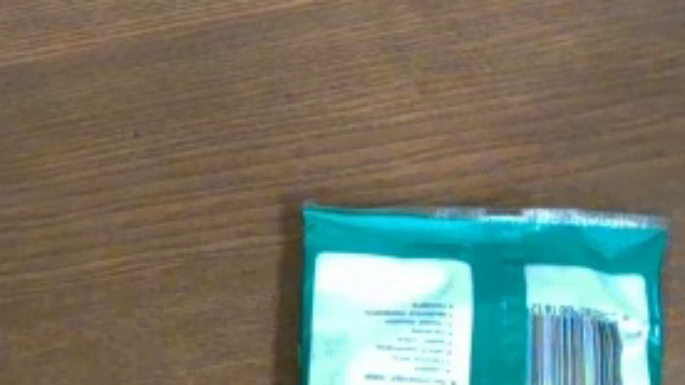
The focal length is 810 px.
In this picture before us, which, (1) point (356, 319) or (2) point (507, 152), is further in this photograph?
(2) point (507, 152)

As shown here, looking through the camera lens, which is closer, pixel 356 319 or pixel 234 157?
pixel 356 319

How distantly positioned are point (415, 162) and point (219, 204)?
8.5 cm

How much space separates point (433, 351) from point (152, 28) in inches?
7.41

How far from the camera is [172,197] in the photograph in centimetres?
34.2

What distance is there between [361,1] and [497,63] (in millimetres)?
66

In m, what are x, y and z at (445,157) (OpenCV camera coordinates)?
(0.042, -0.014, 0.348)

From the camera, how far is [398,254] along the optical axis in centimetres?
32.3

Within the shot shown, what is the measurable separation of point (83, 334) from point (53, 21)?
0.475 feet

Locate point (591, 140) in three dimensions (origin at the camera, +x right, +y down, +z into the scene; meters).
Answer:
(0.103, -0.021, 0.351)

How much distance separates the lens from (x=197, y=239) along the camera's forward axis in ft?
1.106

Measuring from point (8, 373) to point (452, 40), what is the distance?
237 millimetres

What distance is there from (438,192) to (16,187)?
18.2 cm

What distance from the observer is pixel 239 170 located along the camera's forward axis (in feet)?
1.135

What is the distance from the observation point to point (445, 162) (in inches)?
13.70

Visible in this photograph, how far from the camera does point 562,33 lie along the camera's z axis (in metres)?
0.365

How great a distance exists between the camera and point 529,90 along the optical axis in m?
0.357

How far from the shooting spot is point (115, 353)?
0.323 m

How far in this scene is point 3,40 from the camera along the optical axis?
1.184ft

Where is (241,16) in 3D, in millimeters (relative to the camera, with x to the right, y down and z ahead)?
(-46, -78, 365)
